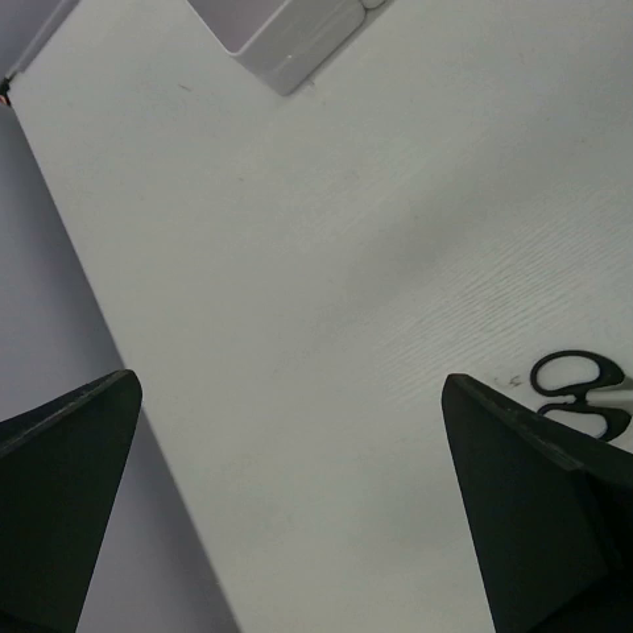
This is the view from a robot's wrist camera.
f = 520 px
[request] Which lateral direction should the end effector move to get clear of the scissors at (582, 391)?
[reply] Left.
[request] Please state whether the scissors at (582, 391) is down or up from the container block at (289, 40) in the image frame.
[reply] Down.
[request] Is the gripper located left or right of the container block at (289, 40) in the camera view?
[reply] Right.
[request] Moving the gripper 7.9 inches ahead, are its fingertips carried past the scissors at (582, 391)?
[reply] Yes.
